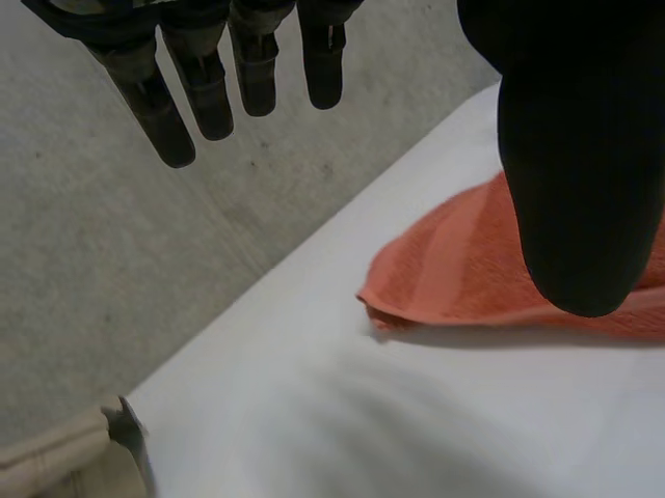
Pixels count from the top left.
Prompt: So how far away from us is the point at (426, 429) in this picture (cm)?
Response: 22.4 cm

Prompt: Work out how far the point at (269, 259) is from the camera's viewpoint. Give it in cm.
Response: 67.6 cm

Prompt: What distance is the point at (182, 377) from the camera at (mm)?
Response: 501 mm

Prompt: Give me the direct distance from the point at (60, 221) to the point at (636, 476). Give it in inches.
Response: 24.1 in

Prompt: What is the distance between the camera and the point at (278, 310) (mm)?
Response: 498 mm

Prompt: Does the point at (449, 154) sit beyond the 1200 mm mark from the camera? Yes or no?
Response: no

